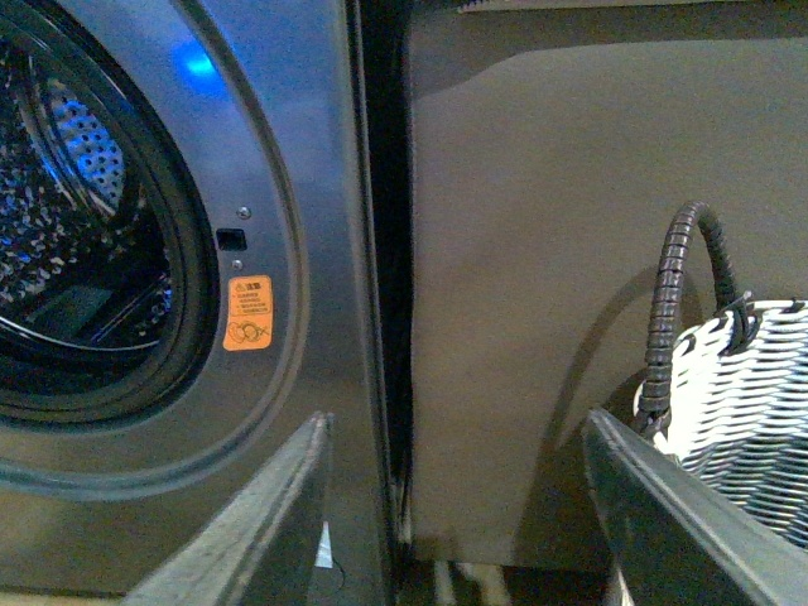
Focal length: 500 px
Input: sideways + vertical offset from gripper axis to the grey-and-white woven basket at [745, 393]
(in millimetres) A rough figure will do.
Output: 227 right, then 153 down
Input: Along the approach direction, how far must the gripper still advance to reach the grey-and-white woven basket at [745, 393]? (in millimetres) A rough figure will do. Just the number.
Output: 194
